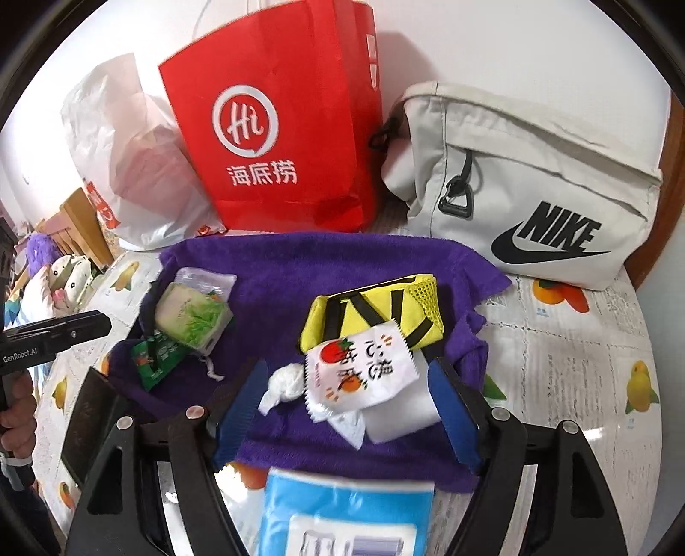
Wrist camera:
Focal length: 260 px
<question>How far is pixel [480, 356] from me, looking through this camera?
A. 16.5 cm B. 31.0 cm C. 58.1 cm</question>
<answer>A</answer>
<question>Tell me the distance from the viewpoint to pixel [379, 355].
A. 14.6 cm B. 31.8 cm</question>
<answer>A</answer>
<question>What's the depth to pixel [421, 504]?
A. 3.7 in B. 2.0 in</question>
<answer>A</answer>
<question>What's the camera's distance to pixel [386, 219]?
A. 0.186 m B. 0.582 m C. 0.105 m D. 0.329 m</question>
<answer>D</answer>
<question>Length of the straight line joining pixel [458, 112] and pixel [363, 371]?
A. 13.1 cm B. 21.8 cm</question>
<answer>B</answer>
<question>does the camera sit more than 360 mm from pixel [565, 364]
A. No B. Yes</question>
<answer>A</answer>
